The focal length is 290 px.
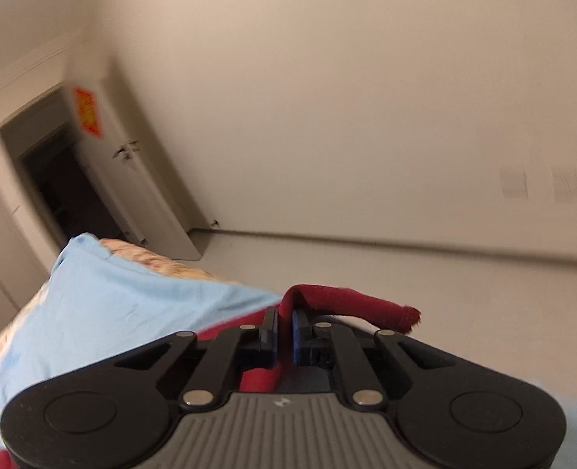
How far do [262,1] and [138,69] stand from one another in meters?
1.237

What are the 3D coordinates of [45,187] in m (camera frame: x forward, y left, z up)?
(2.764, 3.206, 0.658)

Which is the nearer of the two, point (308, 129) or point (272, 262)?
point (308, 129)

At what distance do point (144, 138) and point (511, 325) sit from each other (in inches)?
103.72

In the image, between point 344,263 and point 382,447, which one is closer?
point 382,447

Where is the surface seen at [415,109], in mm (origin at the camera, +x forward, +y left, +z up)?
(827, -421, 417)

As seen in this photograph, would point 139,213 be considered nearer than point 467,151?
No

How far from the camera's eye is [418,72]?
2.392 ft

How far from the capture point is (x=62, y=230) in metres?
2.859

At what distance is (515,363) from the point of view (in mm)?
585

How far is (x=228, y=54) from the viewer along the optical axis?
3.727 ft

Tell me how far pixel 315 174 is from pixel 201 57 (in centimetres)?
85.7

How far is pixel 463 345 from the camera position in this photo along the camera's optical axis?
2.427 ft

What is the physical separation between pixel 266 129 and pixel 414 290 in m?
0.971

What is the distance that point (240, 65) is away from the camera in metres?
1.144

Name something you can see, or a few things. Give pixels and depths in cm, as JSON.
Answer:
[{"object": "pale floor", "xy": [436, 285], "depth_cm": 98.0}]

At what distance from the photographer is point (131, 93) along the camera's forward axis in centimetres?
182.4

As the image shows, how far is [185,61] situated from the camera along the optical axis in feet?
4.299
